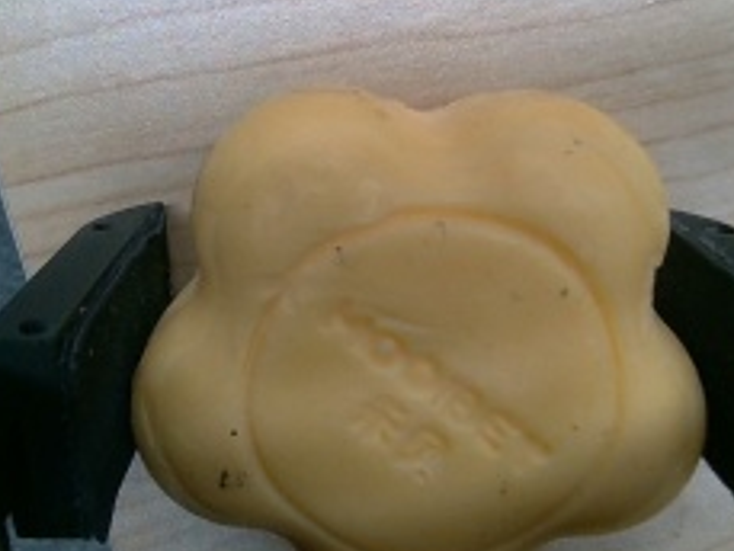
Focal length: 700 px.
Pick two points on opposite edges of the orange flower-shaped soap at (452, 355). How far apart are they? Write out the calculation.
Actual size ~ 5.3 cm
Edges: (145, 355), (684, 355)
Size in pixels = 684 - 145 = 539 px
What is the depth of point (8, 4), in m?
0.10
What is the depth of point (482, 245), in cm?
6.0
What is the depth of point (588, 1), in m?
0.09
